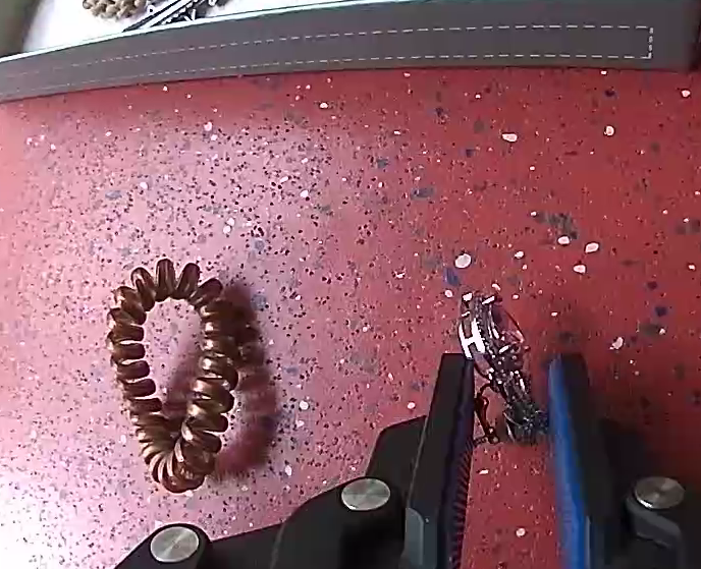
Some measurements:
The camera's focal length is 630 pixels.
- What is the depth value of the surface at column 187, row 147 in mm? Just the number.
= 194
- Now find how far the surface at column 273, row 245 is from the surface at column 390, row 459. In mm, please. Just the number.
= 89
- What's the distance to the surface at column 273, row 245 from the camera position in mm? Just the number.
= 173
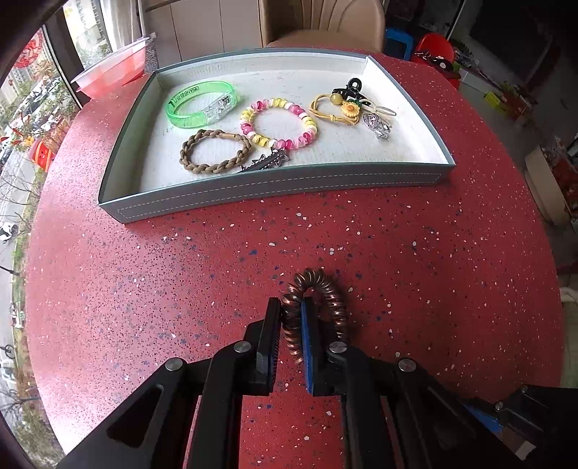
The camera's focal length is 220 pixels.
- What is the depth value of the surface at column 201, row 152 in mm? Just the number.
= 168
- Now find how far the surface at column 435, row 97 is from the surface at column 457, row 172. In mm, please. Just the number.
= 193
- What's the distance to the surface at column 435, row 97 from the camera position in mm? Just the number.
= 258
